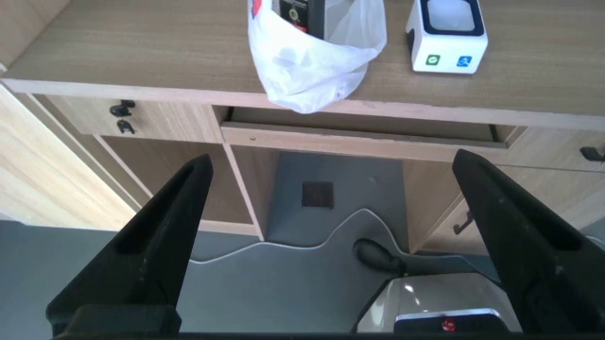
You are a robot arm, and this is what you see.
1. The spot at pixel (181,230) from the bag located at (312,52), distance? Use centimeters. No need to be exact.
32 centimeters
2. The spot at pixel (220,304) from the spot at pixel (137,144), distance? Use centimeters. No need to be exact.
54 centimeters
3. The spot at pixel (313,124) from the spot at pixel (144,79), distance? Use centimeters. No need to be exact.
28 centimeters
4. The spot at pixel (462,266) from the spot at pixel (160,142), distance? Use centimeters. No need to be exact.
102 centimeters
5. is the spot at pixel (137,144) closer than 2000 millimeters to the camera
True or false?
true
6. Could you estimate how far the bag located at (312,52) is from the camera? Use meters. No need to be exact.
0.37 meters
